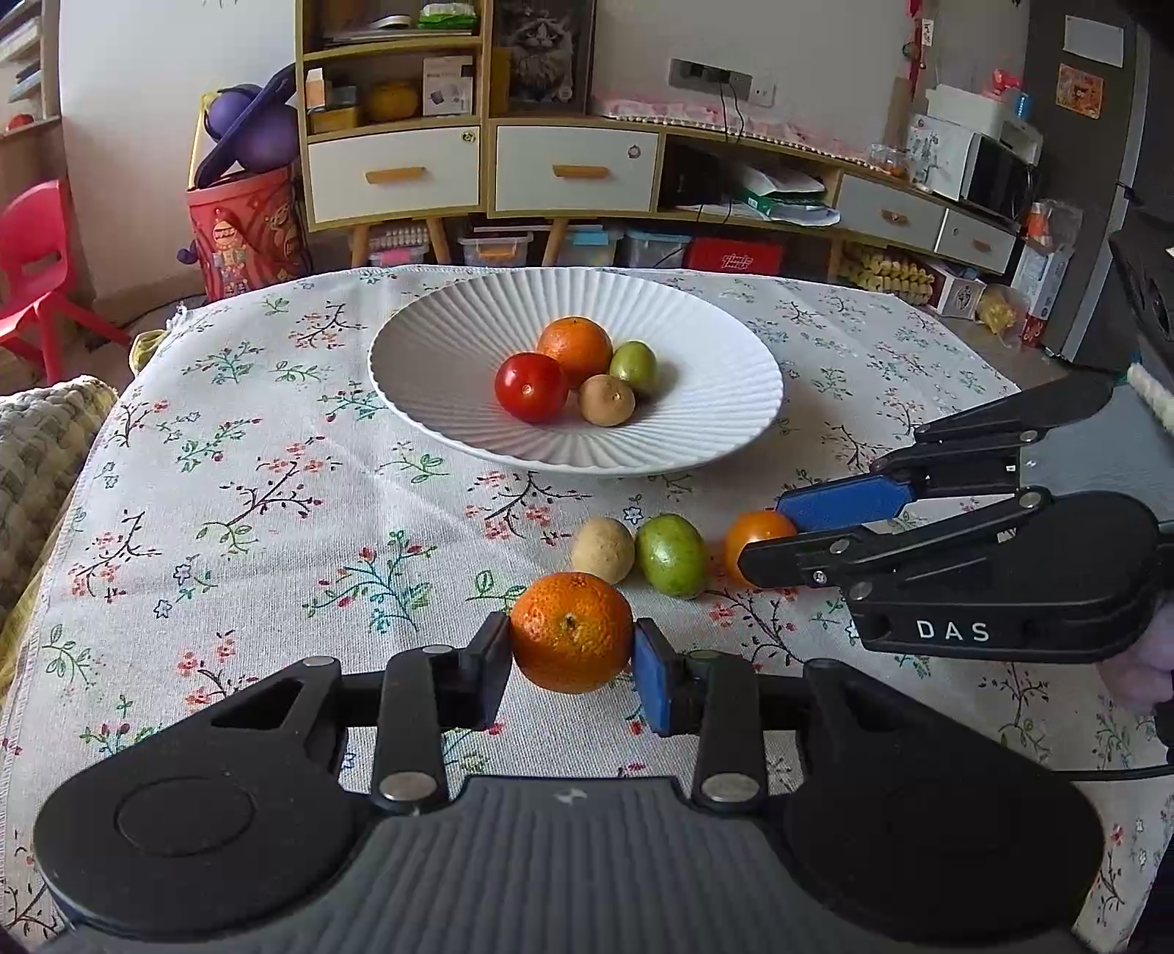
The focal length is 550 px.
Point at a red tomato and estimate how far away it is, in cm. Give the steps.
Location: (530, 387)
Edge pixels: (497, 369), (565, 403)
Span in the image = √((565 − 497)² + (403 − 369)²) = 76 px
Actual span ≈ 3.7 cm
Depth = focal length × actual span ÷ span in the image = 550 × 3.7 ÷ 76 = 26.8 cm
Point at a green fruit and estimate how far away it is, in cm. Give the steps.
Location: (670, 555)
Edge pixels: (671, 513), (671, 596)
Span in the image = 596 − 513 = 83 px
Actual span ≈ 3.2 cm
Depth = focal length × actual span ÷ span in the image = 550 × 3.2 ÷ 83 = 21.2 cm
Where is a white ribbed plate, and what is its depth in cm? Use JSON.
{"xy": [456, 338], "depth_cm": 29.8}
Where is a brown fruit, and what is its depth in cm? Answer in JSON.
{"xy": [606, 401], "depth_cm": 26.4}
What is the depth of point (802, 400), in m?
0.33
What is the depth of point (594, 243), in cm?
121.3
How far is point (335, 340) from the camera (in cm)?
33.5
